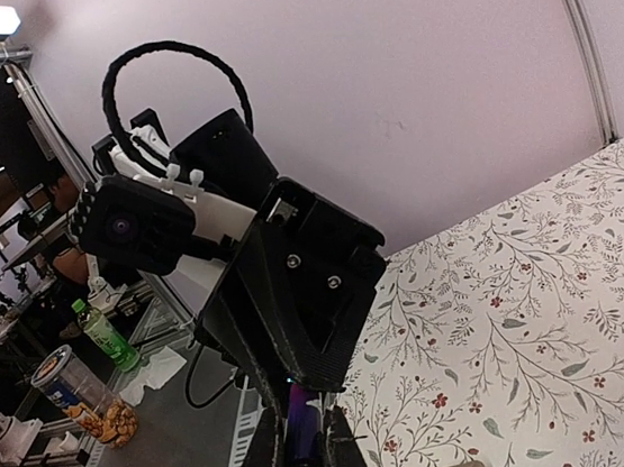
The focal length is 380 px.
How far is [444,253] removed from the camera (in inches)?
25.06

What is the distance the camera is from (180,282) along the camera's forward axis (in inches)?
31.58

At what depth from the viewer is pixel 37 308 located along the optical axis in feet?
8.910

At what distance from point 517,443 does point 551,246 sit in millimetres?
312

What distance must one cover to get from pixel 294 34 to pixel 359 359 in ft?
1.746

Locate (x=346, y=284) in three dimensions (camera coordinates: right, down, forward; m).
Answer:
(0.017, 0.024, 0.181)

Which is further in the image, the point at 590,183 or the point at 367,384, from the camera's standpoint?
the point at 590,183

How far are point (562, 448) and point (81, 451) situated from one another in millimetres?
800

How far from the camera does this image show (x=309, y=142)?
0.674 meters

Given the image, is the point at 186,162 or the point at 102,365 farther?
the point at 102,365

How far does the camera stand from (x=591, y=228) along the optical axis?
0.476m

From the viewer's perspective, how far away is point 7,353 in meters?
2.320

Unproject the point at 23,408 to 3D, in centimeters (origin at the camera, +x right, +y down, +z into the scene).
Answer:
(-218.0, 135.2, 212.9)

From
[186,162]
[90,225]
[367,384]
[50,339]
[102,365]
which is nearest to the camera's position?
[90,225]

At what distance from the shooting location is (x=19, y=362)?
2388 mm

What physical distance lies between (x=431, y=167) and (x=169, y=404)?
2.202ft

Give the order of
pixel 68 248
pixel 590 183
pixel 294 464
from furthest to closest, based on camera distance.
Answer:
1. pixel 68 248
2. pixel 590 183
3. pixel 294 464

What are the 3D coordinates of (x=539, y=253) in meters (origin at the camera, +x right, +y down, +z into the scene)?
(0.341, 0.031, 0.507)

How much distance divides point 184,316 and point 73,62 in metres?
0.594

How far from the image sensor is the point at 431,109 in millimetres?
650

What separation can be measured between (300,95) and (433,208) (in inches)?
13.20

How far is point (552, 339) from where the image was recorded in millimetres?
380
